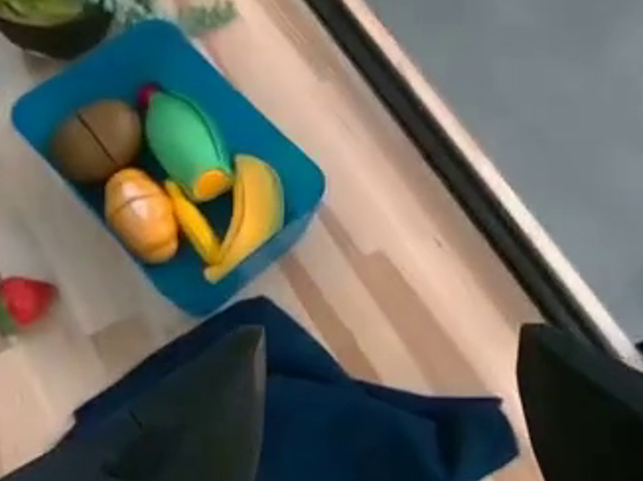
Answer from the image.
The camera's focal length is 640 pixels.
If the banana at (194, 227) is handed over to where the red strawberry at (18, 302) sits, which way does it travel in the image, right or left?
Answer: Left
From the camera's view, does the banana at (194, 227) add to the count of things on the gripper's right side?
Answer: No
